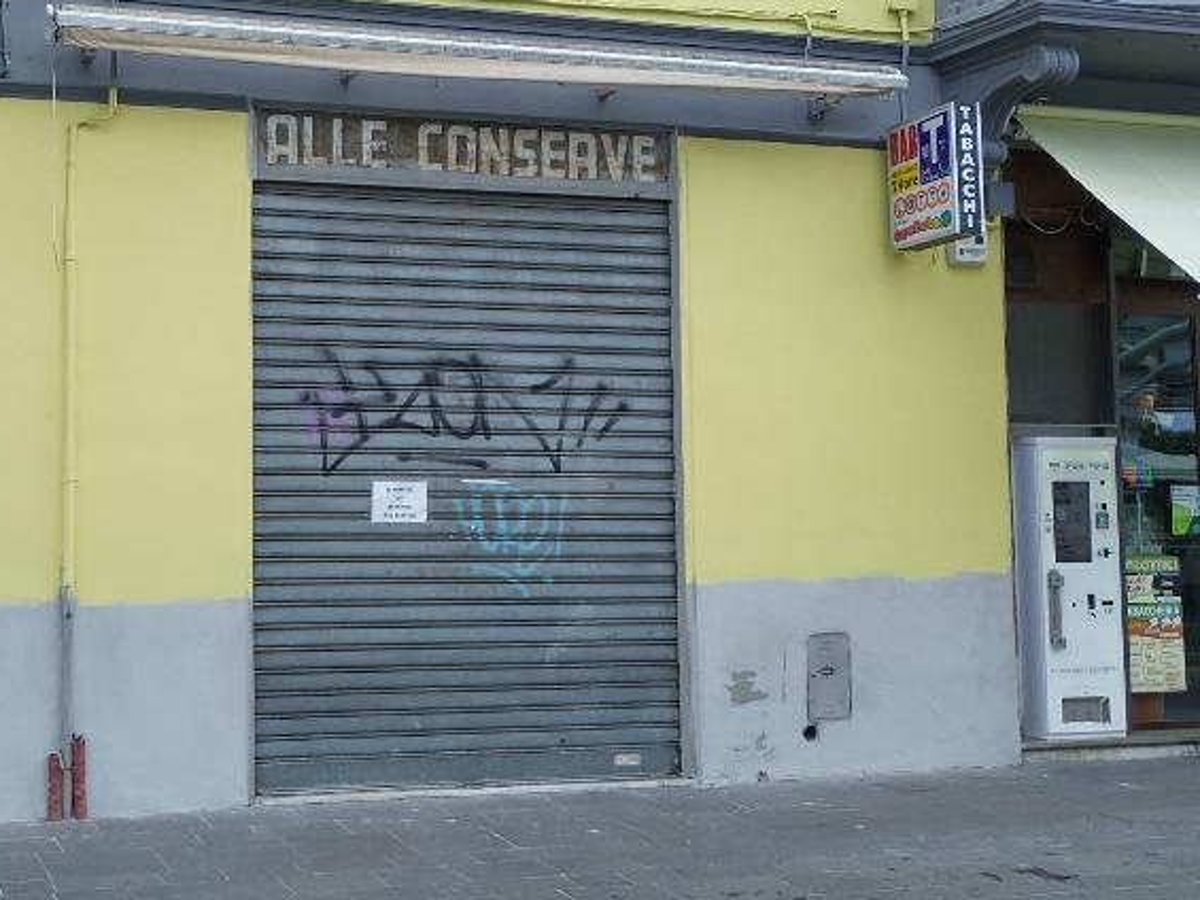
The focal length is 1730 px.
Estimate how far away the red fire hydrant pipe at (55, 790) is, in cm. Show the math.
Endpoints: (54, 752), (54, 821)
Real span: about 35.6 cm
Apparent span = 821 - 752 = 69 px
Depth = focal length * real span / apparent span = 1730 * 35.6 / 69 = 892.6 cm
